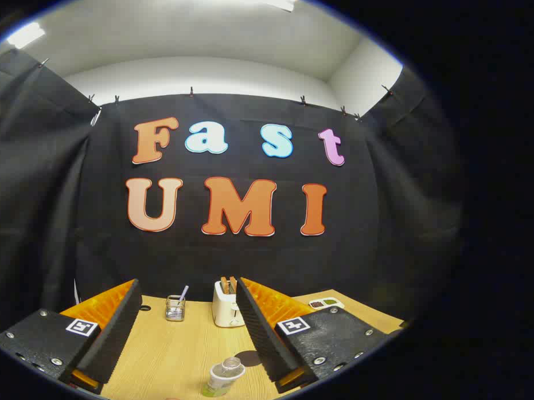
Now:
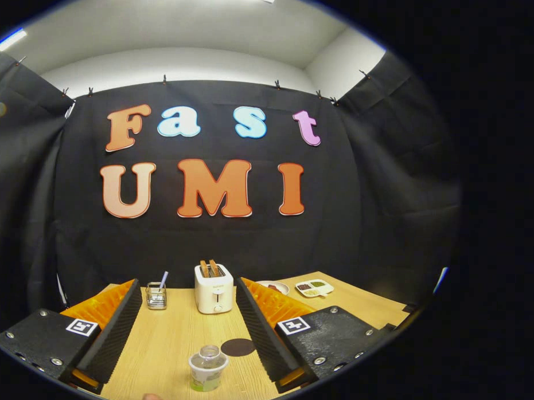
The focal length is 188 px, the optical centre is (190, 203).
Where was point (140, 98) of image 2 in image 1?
[168, 111]
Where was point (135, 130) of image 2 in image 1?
[163, 144]
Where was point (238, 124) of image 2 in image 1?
[265, 142]
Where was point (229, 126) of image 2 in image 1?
[256, 145]
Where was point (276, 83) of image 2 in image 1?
[302, 99]
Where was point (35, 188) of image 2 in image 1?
[58, 195]
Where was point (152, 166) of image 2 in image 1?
[179, 182]
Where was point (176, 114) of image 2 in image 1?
[204, 130]
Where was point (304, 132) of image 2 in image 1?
[329, 151]
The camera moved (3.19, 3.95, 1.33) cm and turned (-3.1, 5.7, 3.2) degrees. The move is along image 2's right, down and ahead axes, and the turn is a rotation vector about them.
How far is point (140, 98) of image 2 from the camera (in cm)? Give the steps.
In image 1: (168, 111)
Lens distortion: too large to triangulate
Depth ~ 90.0 cm
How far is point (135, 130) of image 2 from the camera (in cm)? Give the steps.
In image 1: (163, 144)
Lens distortion: too large to triangulate
Depth ~ 87.9 cm
